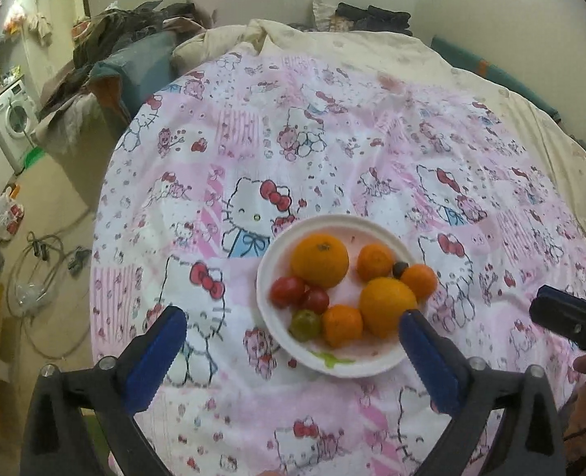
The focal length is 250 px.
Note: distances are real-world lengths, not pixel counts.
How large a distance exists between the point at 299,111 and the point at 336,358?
1.391 feet

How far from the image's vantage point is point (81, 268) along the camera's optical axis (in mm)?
757

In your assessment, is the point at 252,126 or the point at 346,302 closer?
the point at 346,302

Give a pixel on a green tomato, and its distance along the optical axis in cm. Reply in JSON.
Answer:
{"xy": [305, 325], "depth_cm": 23.0}

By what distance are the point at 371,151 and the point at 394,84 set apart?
326mm

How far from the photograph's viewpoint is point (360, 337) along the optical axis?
245 millimetres

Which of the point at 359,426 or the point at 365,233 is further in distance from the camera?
the point at 365,233

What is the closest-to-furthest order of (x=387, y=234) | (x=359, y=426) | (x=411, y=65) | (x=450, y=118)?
(x=359, y=426) < (x=387, y=234) < (x=450, y=118) < (x=411, y=65)

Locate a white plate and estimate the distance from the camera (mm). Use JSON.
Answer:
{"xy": [273, 326], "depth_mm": 230}

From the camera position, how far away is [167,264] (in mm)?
251

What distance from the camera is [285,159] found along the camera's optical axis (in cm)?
40.0

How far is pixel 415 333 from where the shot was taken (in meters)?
0.09

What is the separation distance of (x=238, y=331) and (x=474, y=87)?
1201 millimetres

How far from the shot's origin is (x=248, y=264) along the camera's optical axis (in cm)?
28.3

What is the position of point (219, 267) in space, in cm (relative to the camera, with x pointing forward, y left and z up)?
(27.2, 8.3, -3.3)

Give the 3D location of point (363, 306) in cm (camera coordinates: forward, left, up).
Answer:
(23.9, -7.1, -6.8)

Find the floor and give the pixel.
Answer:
(46, 261)

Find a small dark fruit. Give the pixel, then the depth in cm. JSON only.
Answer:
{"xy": [400, 269], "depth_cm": 27.7}

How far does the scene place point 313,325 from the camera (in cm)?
23.1

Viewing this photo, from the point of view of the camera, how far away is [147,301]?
234mm

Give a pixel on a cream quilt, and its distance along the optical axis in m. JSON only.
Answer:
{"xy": [351, 45], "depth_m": 0.911}

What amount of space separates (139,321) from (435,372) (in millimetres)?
270

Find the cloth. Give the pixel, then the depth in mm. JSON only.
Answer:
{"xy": [331, 148], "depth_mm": 406}
